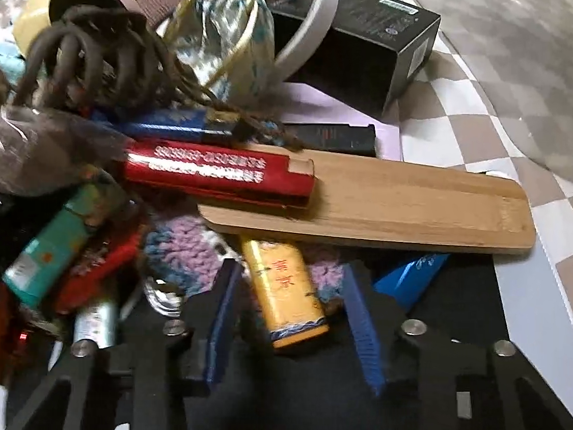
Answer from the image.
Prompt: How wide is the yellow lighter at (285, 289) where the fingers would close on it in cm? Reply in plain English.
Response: Measured across, the yellow lighter at (285, 289) comes to 2.3 centimetres.

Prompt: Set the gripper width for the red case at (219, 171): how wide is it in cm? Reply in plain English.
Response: The width across the red case at (219, 171) works out to 2.0 centimetres.

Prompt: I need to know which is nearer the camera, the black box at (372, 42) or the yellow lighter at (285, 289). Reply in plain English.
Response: Comparing how far the black box at (372, 42) and the yellow lighter at (285, 289) are from the camera, the nearer is the yellow lighter.

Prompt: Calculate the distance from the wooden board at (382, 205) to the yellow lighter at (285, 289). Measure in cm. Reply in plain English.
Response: The estimated distance from the yellow lighter at (285, 289) to the wooden board at (382, 205) is 5.3 centimetres.

